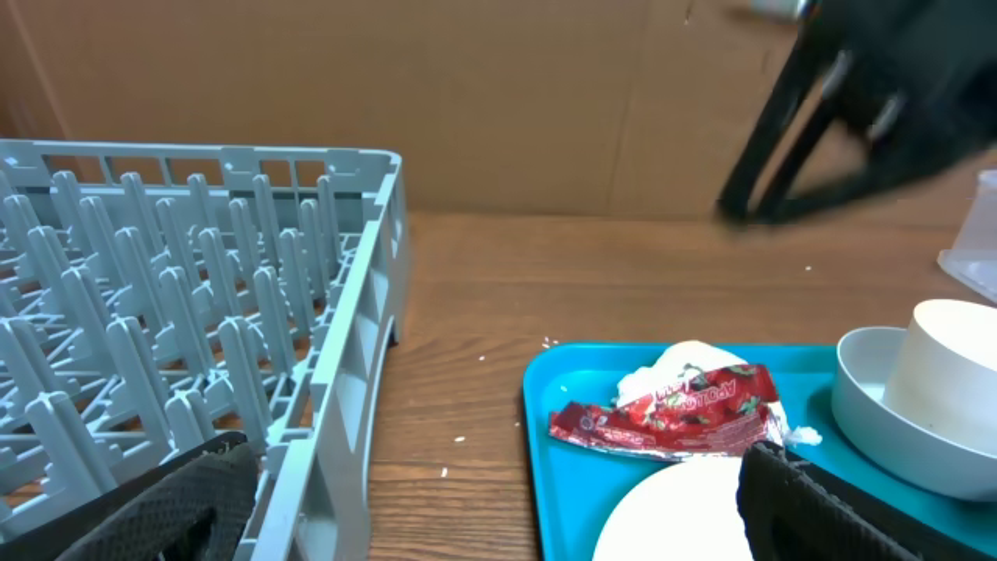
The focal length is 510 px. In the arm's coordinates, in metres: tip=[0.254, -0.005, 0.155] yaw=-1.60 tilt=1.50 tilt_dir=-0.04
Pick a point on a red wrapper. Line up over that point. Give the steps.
Red wrapper: at (708, 415)
Spot straight below the gripper: below the picture
Gap right in the picture: about 0.134 m
Gap up in the picture: about 0.154 m
Picture right, in the arm's axes = (cos(yaw), sin(yaw)) = (cos(-1.60), sin(-1.60)) = (-0.029, -1.000)
Picture up, in the arm's axes = (-sin(yaw), cos(yaw)) = (1.000, -0.029)
Move = gap right * picture right + gap up * picture up = 0.134 * (-0.029, -1.000) + 0.154 * (1.000, -0.029) = (0.150, -0.138) m
New position = tip + move = (0.254, -0.005) + (0.150, -0.138) = (0.404, -0.143) m
Length of the move = sqrt(0.150^2 + (-0.138)^2) = 0.204 m
Already lined up (within 0.02 m)? 0.204 >= 0.02, so no
